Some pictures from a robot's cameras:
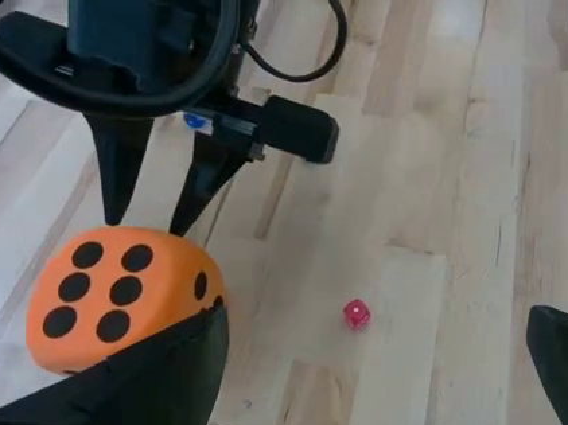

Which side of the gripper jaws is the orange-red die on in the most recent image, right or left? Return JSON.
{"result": "left"}
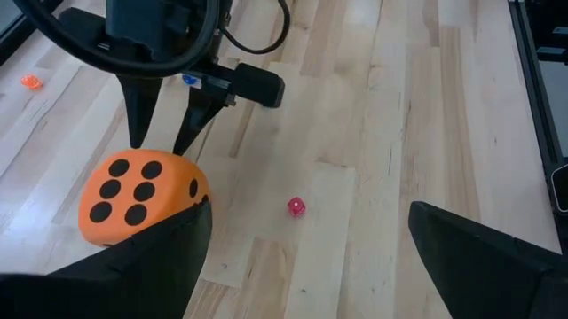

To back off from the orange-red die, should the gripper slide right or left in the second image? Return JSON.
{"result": "right"}
